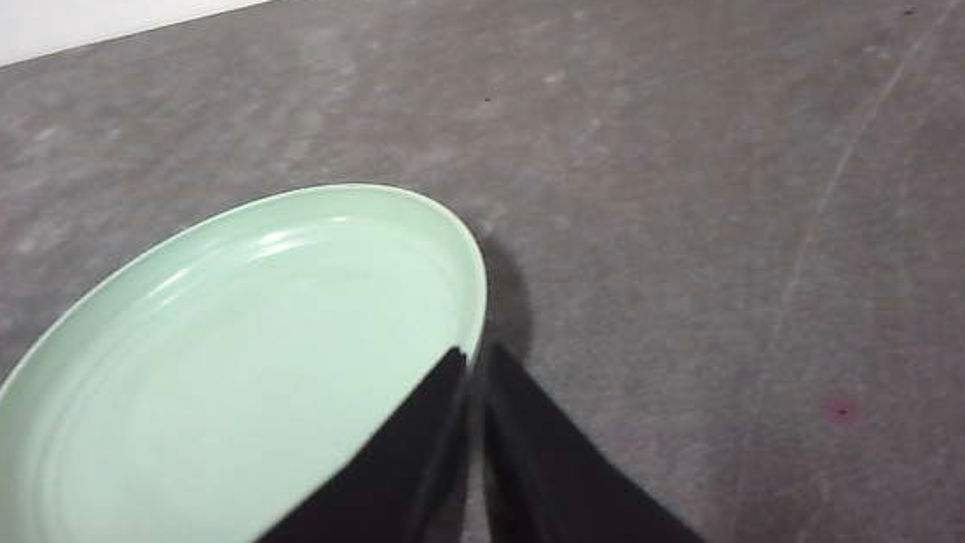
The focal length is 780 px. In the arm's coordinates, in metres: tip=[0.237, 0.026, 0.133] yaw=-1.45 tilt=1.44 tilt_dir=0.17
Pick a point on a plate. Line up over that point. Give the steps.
Plate: pixel (231, 386)
Where the gripper would land: below the image
Offset right in the image ≈ -0.136 m
Offset up in the image ≈ 0.140 m
Image right, in the arm's axes = (cos(yaw), sin(yaw)) = (cos(-1.45), sin(-1.45)) = (0.121, -0.993)
Image up, in the arm's axes = (-sin(yaw), cos(yaw)) = (0.993, 0.121)
Move = offset right × image right + offset up × image up = -0.136 × (0.121, -0.993) + 0.140 × (0.993, 0.121) = (0.123, 0.152) m
Target = tip + move = (0.237, 0.026) + (0.123, 0.152) = (0.360, 0.178) m
Length of the move = √(0.123² + 0.152²) = 0.196 m
Lined up already (within 0.02 m)? 0.196 ≥ 0.02, so no
